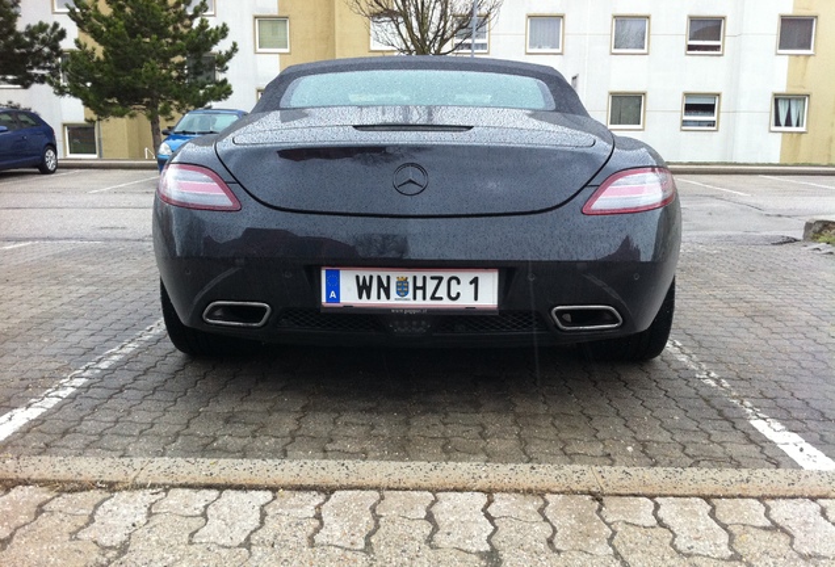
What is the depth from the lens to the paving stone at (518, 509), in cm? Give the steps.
Edges: (487, 510), (540, 514)
Real size across the view ≈ 15.4 cm
Apparent size = √((540 − 487)² + (514 − 510)²) = 53 px
Focal length ≈ 790 px
Distance = focal length × real size / apparent size = 790 × 15.4 / 53 = 229.5 cm
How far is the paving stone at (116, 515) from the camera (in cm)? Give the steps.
Edges: (97, 544), (157, 490)
Real size across the view ≈ 22.6 cm
Apparent size = √((157 − 97)² + (544 − 490)²) = 81 px
Distance = focal length × real size / apparent size = 790 × 22.6 / 81 = 220.4 cm
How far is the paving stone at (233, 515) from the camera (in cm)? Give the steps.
Edges: (193, 541), (271, 492)
Real size across the view ≈ 25.7 cm
Apparent size = √((271 − 193)² + (541 − 492)²) = 92 px
Distance = focal length × real size / apparent size = 790 × 25.7 / 92 = 220.7 cm
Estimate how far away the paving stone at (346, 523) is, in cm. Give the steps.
Edges: (315, 543), (378, 493)
Real size across the view ≈ 22.5 cm
Apparent size = √((378 − 315)² + (543 − 493)²) = 80 px
Distance = focal length × real size / apparent size = 790 × 22.5 / 80 = 222.2 cm
